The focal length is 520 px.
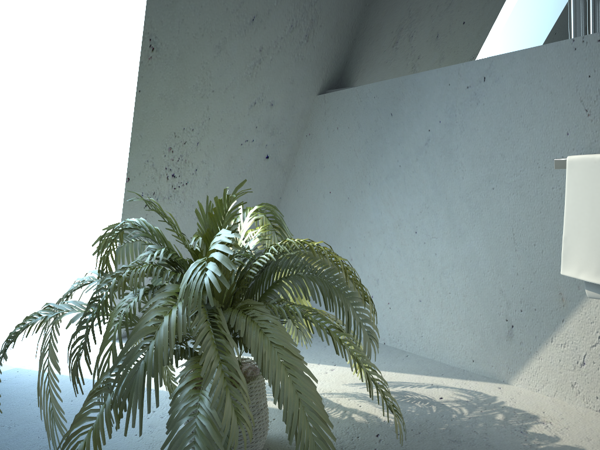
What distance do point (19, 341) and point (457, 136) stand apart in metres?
2.58

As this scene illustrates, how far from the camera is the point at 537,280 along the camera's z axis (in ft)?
6.04

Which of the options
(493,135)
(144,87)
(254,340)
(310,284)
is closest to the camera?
(254,340)

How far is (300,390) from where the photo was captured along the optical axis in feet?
4.27

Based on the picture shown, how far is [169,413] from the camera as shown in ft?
3.87

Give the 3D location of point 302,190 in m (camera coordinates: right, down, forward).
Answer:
(0.01, -0.19, 2.83)

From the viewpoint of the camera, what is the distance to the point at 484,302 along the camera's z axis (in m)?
2.03

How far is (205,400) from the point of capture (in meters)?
1.18

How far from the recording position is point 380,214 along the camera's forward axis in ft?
7.86

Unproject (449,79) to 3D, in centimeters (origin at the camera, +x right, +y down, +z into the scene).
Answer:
(57, -56, 199)

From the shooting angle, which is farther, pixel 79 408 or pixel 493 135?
pixel 79 408

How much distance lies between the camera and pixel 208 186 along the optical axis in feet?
8.52

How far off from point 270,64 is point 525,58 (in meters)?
1.07

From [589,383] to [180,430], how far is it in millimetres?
1387

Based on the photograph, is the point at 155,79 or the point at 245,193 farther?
the point at 155,79

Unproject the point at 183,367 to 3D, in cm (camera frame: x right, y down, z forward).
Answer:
(-55, 68, 246)

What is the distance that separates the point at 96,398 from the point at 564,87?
1646 millimetres

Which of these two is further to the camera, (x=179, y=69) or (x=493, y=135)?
(x=179, y=69)

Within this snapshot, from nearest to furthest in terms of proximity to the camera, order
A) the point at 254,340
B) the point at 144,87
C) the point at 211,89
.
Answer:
1. the point at 254,340
2. the point at 144,87
3. the point at 211,89

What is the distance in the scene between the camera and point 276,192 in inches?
115

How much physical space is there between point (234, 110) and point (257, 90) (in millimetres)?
141

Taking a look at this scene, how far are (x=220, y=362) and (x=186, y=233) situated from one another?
1572 millimetres

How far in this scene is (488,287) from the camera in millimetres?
2004
